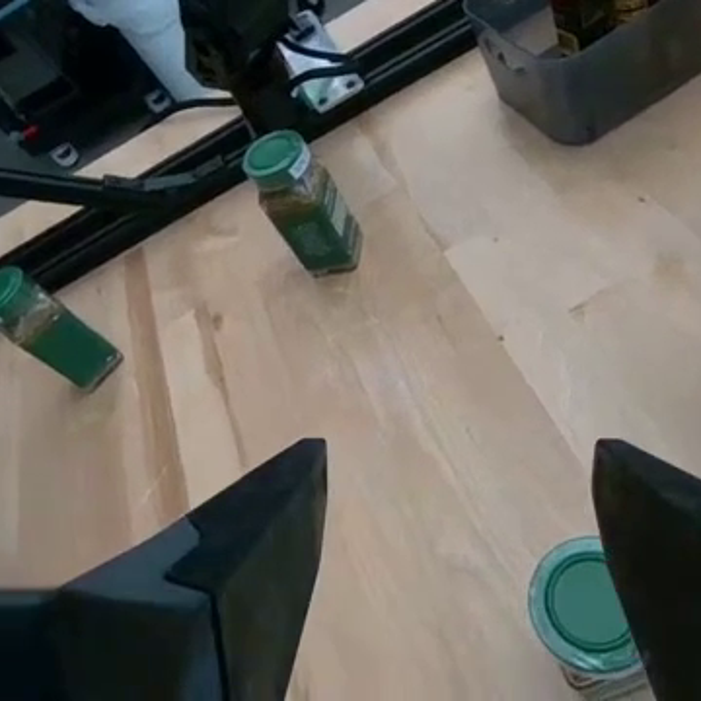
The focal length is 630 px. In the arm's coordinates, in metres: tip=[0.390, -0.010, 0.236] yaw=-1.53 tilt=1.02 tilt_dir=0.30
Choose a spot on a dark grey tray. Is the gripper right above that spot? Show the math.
Dark grey tray: pixel (577, 94)
Going straight down, the gripper lands at: (589, 620)
Error right in the image ≈ 0.041 m
Error up in the image ≈ 0.346 m
Image right, in the arm's axes = (cos(yaw), sin(yaw)) = (cos(-1.53), sin(-1.53)) = (0.041, -0.999)
Image up, in the arm's axes = (-sin(yaw), cos(yaw)) = (0.999, 0.041)
Move = error right × image right + error up × image up = 0.041 × (0.041, -0.999) + 0.346 × (0.999, 0.041) = (0.347, -0.027) m
New position = tip + move = (0.390, -0.010) + (0.347, -0.027) = (0.737, -0.037) m
Distance to move = √(0.347² + (-0.027)²) = 0.348 m
Lined up (within 0.02 m)? 0.348 ≥ 0.02, so no
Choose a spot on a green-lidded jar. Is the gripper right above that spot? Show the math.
Green-lidded jar: pixel (14, 304)
Going straight down, the gripper lands at: (589, 620)
Error right in the image ≈ -0.356 m
Error up in the image ≈ 0.232 m
Image right, in the arm's axes = (cos(yaw), sin(yaw)) = (cos(-1.53), sin(-1.53)) = (0.041, -0.999)
Image up, in the arm's axes = (-sin(yaw), cos(yaw)) = (0.999, 0.041)
Move = error right × image right + error up × image up = -0.356 × (0.041, -0.999) + 0.232 × (0.999, 0.041) = (0.217, 0.365) m
New position = tip + move = (0.390, -0.010) + (0.217, 0.365) = (0.607, 0.355) m
Distance to move = √(0.217² + 0.365²) = 0.425 m
Lined up (within 0.02 m)? 0.425 ≥ 0.02, so no
